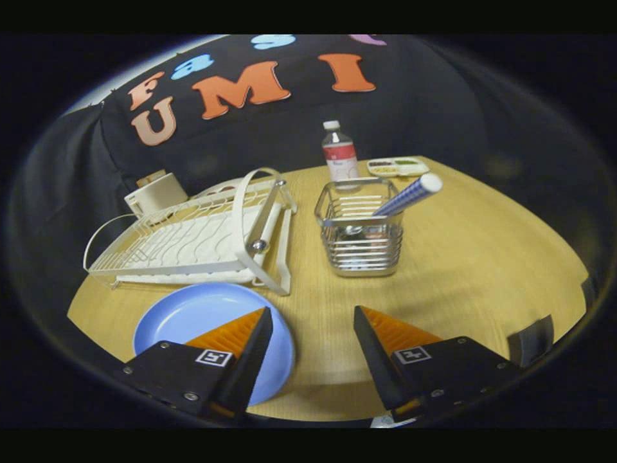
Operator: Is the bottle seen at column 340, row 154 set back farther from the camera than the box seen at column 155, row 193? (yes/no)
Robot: no
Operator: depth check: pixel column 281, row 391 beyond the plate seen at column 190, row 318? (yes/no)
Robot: no
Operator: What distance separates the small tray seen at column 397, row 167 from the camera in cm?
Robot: 48.4
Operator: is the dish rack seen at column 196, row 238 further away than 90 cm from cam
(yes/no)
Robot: no
